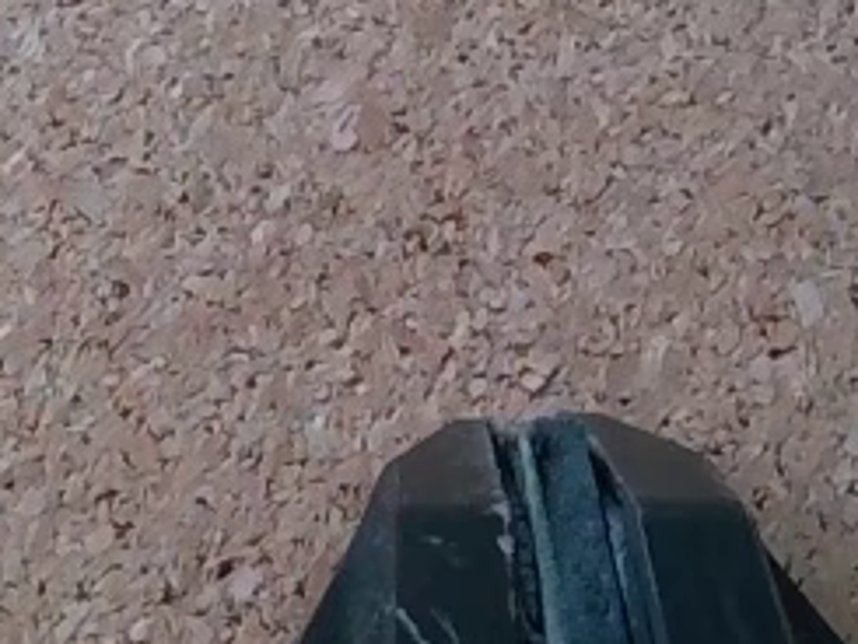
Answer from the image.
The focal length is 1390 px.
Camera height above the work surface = 10.1 cm
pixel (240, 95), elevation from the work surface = 0.0 cm
